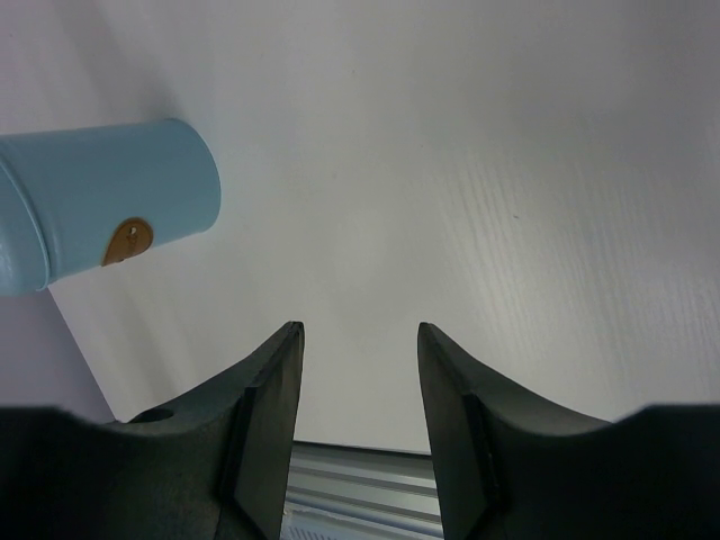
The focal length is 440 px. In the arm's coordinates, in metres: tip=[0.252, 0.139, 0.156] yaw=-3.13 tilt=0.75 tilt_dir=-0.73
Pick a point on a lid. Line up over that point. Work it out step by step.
Lid: pixel (24, 253)
Where the gripper would land: (500, 230)
Offset right in the picture ≈ -0.245 m
Offset up in the picture ≈ -0.016 m
Picture right, in the arm's axes = (cos(yaw), sin(yaw)) = (cos(-3.13), sin(-3.13)) = (-1.000, -0.012)
Picture up, in the arm's axes = (-sin(yaw), cos(yaw)) = (0.012, -1.000)
Move = offset right × picture right + offset up × picture up = -0.245 × (-1.000, -0.012) + (-0.016) × (0.012, -1.000) = (0.245, 0.019) m
Goal = tip + move = (0.252, 0.139) + (0.245, 0.019) = (0.497, 0.158) m
Distance to move = √(0.245² + 0.019²) = 0.246 m
Lined up before the move (within 0.02 m)? 0.246 ≥ 0.02, so no
